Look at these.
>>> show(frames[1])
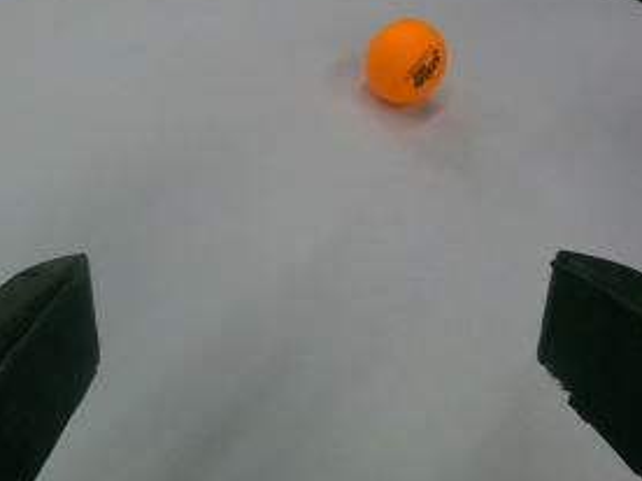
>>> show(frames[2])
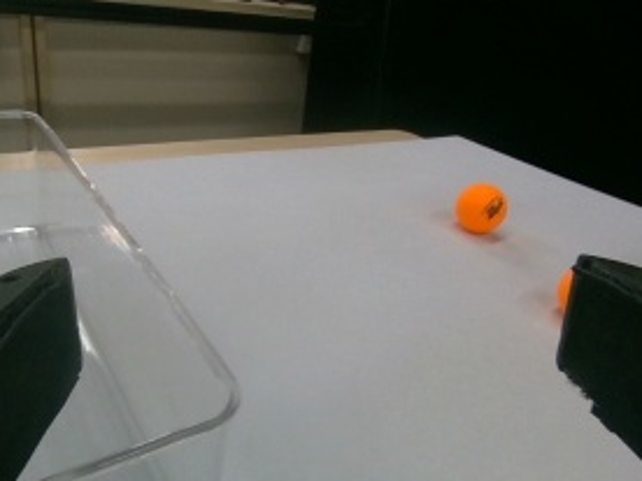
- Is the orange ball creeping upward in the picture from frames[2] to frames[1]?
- yes
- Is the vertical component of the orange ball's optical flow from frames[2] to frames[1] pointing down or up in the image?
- up
